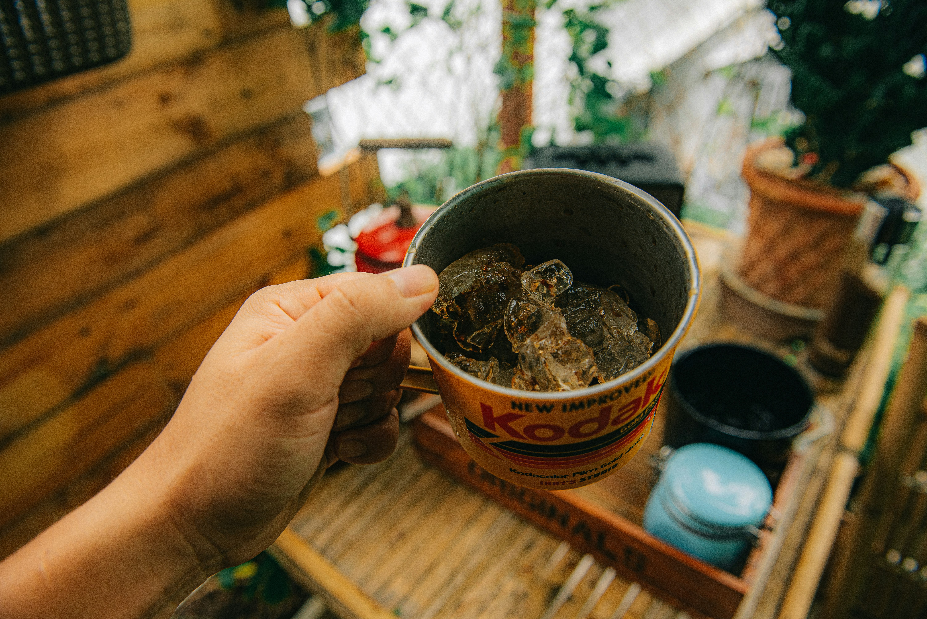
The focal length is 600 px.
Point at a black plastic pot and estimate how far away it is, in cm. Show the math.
Pixel: (738, 403)
Opposite edges: (669, 383), (806, 425)
Size in the image = sqrt((806 - 669)^2 + (425 - 383)^2) = 143 px
Physical size: about 10.7 cm
Depth = focal length * physical size / size in the image = 600 * 10.7 / 143 = 44.9 cm
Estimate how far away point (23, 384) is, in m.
0.428
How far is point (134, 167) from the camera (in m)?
0.454
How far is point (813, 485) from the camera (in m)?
0.469
